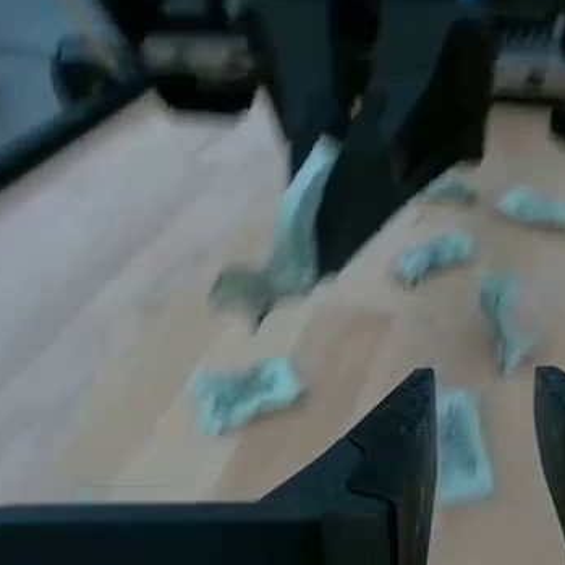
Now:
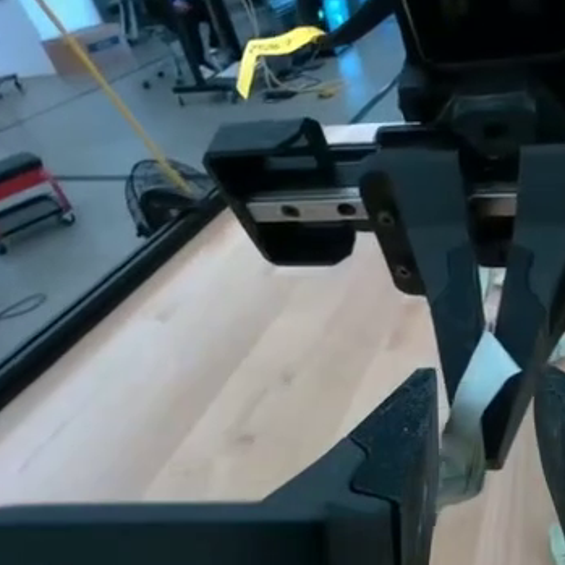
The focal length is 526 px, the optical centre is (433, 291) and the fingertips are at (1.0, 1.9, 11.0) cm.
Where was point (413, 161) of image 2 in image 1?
[285, 0]
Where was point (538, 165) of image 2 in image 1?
[397, 15]
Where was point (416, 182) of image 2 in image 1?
[287, 21]
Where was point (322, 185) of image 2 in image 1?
[214, 29]
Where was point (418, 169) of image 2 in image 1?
[289, 8]
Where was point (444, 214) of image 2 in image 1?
[310, 56]
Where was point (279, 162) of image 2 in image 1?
[173, 2]
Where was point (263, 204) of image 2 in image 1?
[157, 44]
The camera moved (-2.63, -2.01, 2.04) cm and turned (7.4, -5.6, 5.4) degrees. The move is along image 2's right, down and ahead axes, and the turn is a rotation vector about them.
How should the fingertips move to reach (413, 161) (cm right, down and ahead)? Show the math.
In image 1: (285, 0)
Lens distortion: small
With the camera's turn undone = (285, 0) rotated by (-7.4, 5.6, -5.4) degrees = (325, 100)
Disparity in x = 325 - 413 = -88 px
Pixels from centre = 325 - 433 = -108 px
Depth = (focal length · move right - pixels from centre · move ahead) / disparity = (526 · (-2.63) - (-108) · 2.04) / (-88) = (-1383.38 - (-220.32)) / (-88) = -1163.06 / (-88) = 13.2 cm
Right of the camera = (x - centre x) · depth / focal length = (413 - 433) · 13.2 / 526 = -0.5 cm
Down from the camera = (y - centre y) · depth / focal length = (161 - 291) · 13.2 / 526 = -3.3 cm
From the fingertips = (right, down, depth) - fingertips = (-0.5, -3.3, 13.2) - (1.0, 1.9, 11.0) = (-1.5, -5.2, 2.2) cm
Between the fingers? no
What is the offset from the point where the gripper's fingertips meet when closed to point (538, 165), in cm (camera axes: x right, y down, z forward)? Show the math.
In image 1: (397, 15)
Lens distortion: small
With the camera's turn undone = (397, 15) rotated by (-7.4, 5.6, -5.4) degrees = (428, 99)
Disparity in x = 428 - 538 = -110 px
Pixels from centre = 428 - 433 = -5 px
Depth = (focal length · move right - pixels from centre · move ahead) / disparity = (526 · (-2.63) - (-5) · 2.04) / (-110) = (-1383.38 - (-10.2)) / (-110) = -1373.18 / (-110) = 12.5 cm
Right of the camera = (x - centre x) · depth / focal length = (538 - 433) · 12.5 / 526 = 2.5 cm
Down from the camera = (y - centre y) · depth / focal length = (165 - 291) · 12.5 / 526 = -3.0 cm
From the fingertips = (right, down, depth) - fingertips = (2.5, -3.0, 12.5) - (1.0, 1.9, 11.0) = (1.5, -4.9, 1.5) cm
Between the fingers? no
